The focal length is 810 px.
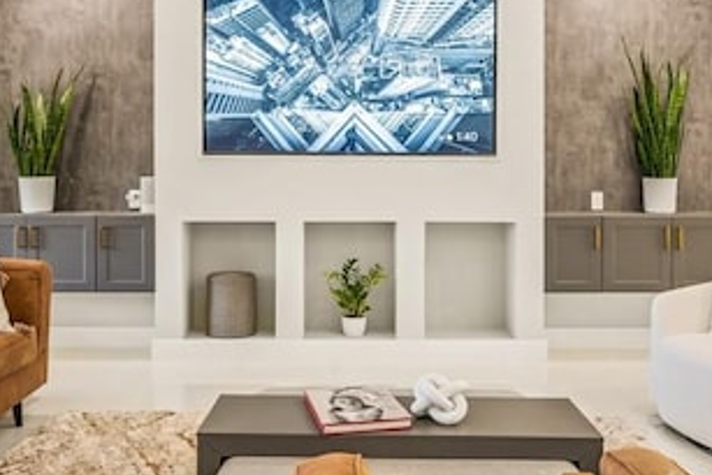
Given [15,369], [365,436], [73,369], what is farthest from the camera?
[73,369]

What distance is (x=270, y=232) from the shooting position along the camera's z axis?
5269 millimetres

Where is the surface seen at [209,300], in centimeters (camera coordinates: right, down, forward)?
(-91, 38, 505)

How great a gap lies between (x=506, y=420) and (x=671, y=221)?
3157mm

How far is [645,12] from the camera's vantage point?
534 centimetres

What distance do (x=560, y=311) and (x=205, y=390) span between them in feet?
7.87

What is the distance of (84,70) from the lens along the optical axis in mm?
5335

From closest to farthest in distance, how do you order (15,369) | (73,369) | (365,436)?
(365,436) → (15,369) → (73,369)

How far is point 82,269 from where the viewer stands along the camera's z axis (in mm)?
5119

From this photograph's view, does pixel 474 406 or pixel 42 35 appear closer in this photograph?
pixel 474 406

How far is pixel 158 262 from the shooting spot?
4.98 meters

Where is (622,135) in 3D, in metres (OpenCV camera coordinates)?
(1.79, -0.69, 5.41)

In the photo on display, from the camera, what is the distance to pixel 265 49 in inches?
192

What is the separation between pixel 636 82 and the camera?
5367mm

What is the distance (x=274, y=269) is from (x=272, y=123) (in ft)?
3.16

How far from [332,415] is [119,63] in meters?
3.69

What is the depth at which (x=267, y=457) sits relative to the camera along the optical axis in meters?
2.36

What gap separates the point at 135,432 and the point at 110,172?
2304 millimetres

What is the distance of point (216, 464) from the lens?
237 centimetres

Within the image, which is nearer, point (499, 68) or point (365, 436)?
point (365, 436)

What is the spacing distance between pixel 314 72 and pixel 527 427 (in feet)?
9.86

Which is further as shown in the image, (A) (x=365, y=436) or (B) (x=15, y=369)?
(B) (x=15, y=369)

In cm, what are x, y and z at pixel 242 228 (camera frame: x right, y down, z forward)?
(-74, -7, 526)
